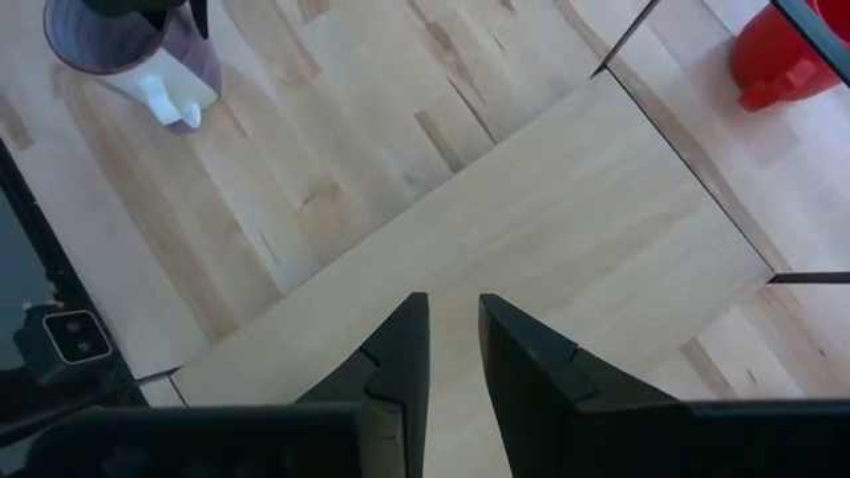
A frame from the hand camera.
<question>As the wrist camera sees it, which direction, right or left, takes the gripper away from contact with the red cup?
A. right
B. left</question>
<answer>B</answer>
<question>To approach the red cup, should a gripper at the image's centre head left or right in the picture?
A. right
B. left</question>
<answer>A</answer>
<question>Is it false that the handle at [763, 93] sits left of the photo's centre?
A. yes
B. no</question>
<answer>A</answer>
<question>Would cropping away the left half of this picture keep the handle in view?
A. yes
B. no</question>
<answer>A</answer>
